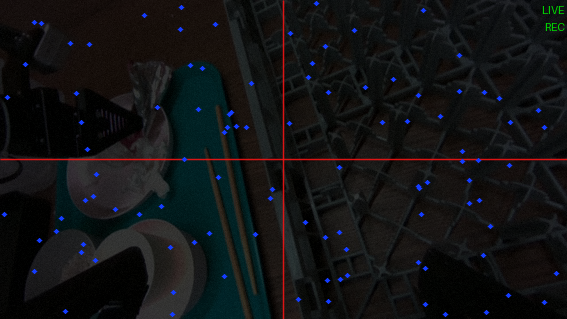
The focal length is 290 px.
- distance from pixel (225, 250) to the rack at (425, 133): 25 centimeters
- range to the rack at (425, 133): 30 centimeters
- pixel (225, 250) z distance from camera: 33 centimeters
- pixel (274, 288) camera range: 30 centimeters
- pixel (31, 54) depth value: 27 centimeters
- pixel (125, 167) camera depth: 41 centimeters
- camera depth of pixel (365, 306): 26 centimeters
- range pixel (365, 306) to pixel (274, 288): 9 centimeters
